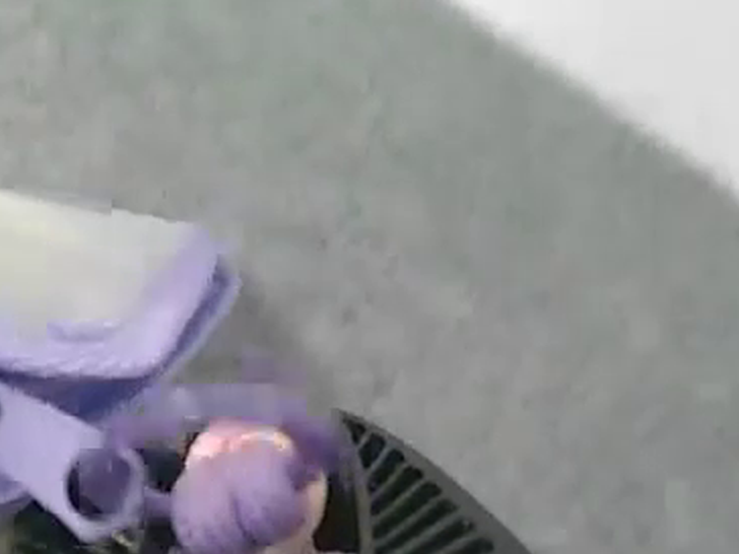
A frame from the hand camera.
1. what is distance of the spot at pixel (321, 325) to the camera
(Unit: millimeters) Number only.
319
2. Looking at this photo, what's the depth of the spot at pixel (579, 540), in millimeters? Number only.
302
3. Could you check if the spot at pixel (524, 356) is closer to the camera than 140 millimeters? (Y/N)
N.
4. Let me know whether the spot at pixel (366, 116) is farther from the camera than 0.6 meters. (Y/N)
N.
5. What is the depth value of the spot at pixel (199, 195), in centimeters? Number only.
33.6
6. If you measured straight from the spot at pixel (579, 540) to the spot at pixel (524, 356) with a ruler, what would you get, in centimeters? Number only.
6.8
